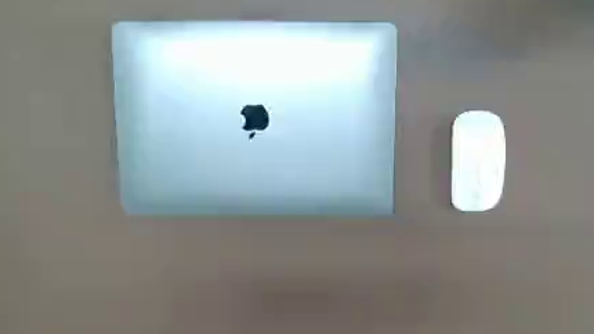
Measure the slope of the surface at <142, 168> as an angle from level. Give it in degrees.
3°

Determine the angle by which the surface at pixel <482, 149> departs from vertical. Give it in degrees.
86°

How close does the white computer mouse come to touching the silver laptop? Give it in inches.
2.5 inches

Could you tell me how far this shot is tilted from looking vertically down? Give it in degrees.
6°

